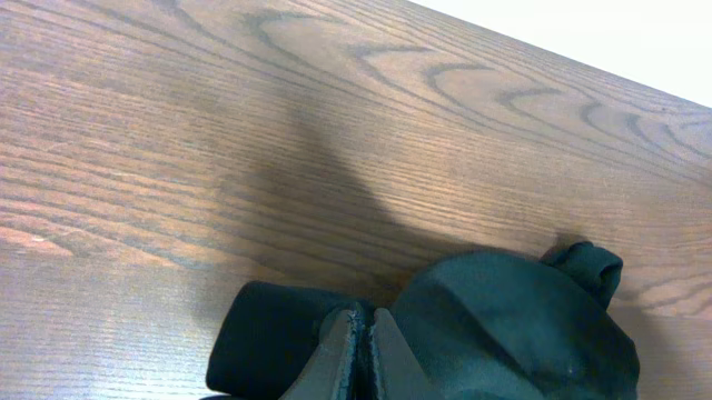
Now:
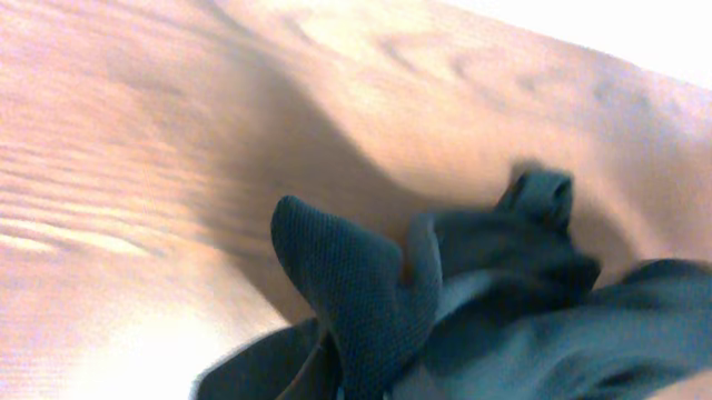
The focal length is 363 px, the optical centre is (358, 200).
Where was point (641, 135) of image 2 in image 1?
[628, 155]
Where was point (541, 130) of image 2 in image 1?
[517, 145]
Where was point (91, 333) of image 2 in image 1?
out of view
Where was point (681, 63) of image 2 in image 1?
[675, 84]
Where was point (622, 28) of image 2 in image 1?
[610, 44]
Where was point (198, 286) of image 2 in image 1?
[122, 290]
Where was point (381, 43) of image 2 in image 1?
[348, 49]
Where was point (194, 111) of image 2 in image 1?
[139, 109]
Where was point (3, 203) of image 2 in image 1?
out of view
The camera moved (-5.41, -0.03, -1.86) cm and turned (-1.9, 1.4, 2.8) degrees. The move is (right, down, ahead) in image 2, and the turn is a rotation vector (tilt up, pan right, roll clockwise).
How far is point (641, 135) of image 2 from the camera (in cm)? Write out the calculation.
In image 1: (628, 155)
Lens distortion: small
With the camera's turn undone = (628, 155) rotated by (1.9, -1.4, -2.8) degrees = (613, 131)
Parallax in x = 613 - 641 = -28 px
Pixels from centre = 613 - 358 = 255 px
Depth = (focal length × move right - pixels from centre × move ahead) / parallax = (363 × (-5.41) - 255 × (-1.86)) / (-28) = (-1963.83 - (-474.3)) / (-28) = -1489.53 / (-28) = 53.2 cm
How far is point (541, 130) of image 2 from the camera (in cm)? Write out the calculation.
In image 1: (517, 145)
Lens distortion: small
With the camera's turn undone = (517, 145) rotated by (1.9, -1.4, -2.8) degrees = (504, 126)
Parallax in x = 504 - 541 = -37 px
Pixels from centre = 504 - 358 = 146 px
Depth = (focal length × move right - pixels from centre × move ahead) / parallax = (363 × (-5.41) - 146 × (-1.86)) / (-37) = (-1963.83 - (-271.56)) / (-37) = -1692.27 / (-37) = 45.7 cm
